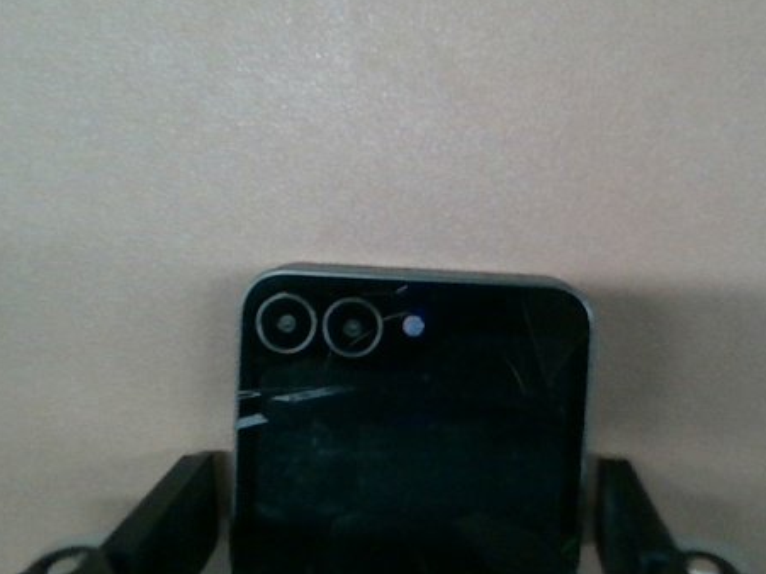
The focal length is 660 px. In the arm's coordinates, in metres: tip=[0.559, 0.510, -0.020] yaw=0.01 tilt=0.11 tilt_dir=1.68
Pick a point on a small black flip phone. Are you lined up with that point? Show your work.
Small black flip phone: pixel (410, 455)
Where the gripper would land: (412, 476)
Gap right in the picture ≈ 0.001 m
Gap up in the picture ≈ 0.016 m
Picture right, in the arm's axes = (cos(yaw), sin(yaw)) = (cos(0.01), sin(0.01)) = (1.000, 0.010)
Picture up, in the arm's axes = (-sin(yaw), cos(yaw)) = (-0.010, 1.000)
Move = gap right · picture right + gap up · picture up = 0.001 · (1.000, 0.010) + 0.016 · (-0.010, 1.000) = (0.001, 0.016) m
Target = tip + move = (0.559, 0.510) + (0.001, 0.016) = (0.560, 0.526) m
Length of the move = √(0.001² + 0.016²) = 0.016 m
Lined up (within 0.02 m)? 0.016 < 0.02, so yes
